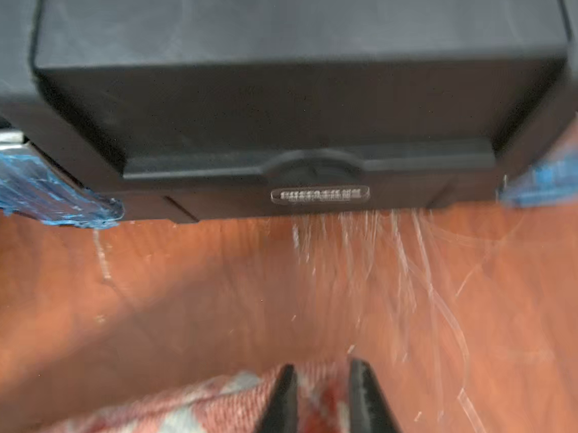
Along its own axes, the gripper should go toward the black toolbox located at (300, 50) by 1.0 centimeters to the left and 7.8 centimeters up.
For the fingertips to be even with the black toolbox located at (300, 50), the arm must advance 4.5 centimeters.
